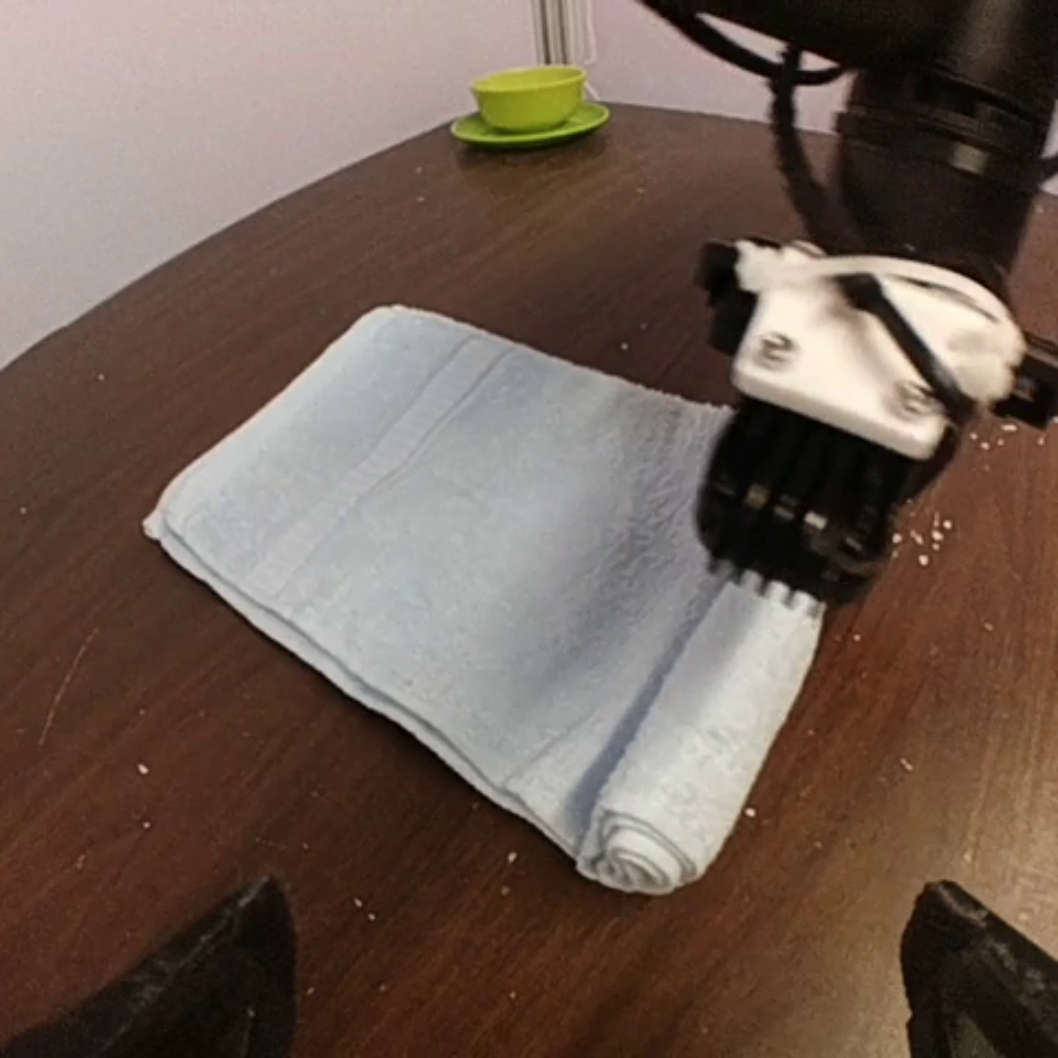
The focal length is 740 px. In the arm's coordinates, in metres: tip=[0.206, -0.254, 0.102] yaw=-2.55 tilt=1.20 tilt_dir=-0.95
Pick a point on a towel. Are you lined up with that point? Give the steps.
Towel: at (452, 519)
Spot straight below the gripper: (621, 1025)
Offset right in the image: about -0.058 m
Offset up in the image: about 0.167 m
Image right, in the arm's axes = (cos(yaw), sin(yaw)) = (cos(-2.55), sin(-2.55)) = (-0.830, -0.558)
Image up, in the arm's axes = (-sin(yaw), cos(yaw)) = (0.558, -0.830)
Move = offset right * image right + offset up * image up = -0.058 * (-0.830, -0.558) + 0.167 * (0.558, -0.830) = (0.141, -0.106) m
New position = tip + move = (0.206, -0.254) + (0.141, -0.106) = (0.347, -0.360) m
Length of the move = sqrt(0.141^2 + (-0.106)^2) = 0.176 m
Lined up (within 0.02 m)? 0.176 >= 0.02, so no
